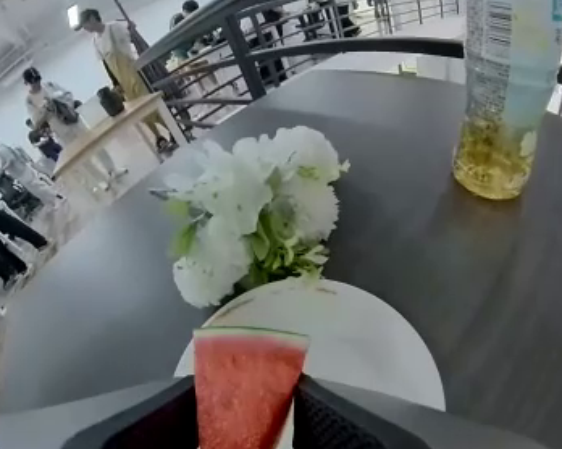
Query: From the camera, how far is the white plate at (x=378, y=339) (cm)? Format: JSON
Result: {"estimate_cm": 12.0}
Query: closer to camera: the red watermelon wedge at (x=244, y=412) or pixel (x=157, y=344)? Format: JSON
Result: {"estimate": "red watermelon wedge at (x=244, y=412)"}
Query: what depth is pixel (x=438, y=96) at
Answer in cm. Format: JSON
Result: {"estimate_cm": 30.4}
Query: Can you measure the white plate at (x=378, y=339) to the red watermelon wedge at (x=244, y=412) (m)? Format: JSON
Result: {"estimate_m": 0.082}
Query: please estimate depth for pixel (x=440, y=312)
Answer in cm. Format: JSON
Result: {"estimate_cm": 12.9}
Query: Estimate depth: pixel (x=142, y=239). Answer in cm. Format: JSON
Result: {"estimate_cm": 26.4}
